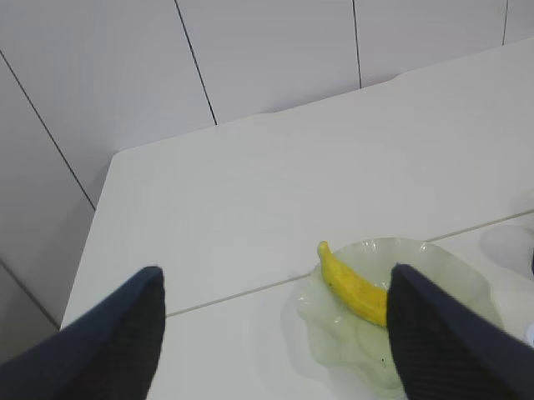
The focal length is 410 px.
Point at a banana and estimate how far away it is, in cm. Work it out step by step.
Location: (365, 299)
Endpoints: (341, 298), (359, 276)
Apparent size = √((359 - 341)² + (298 - 276)²) = 28 px
True size ≈ 3.7 cm
Distance from the camera = focal length × true size / apparent size = 410 × 3.7 / 28 = 54.2 cm
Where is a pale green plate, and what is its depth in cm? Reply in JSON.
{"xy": [344, 341], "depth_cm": 50.1}
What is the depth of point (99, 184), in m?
1.160
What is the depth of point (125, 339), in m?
0.092
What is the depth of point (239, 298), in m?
0.600
